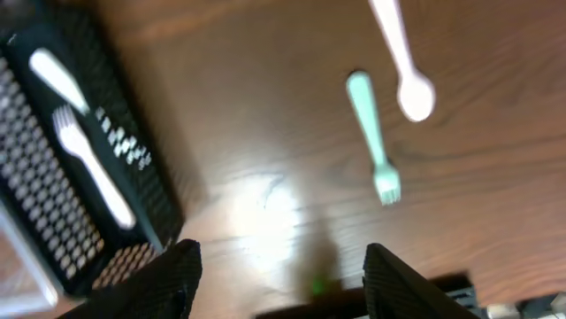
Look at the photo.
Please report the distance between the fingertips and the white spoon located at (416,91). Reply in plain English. Approximately 27.1 centimetres.
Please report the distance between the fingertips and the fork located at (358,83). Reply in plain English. Approximately 24.5 centimetres.
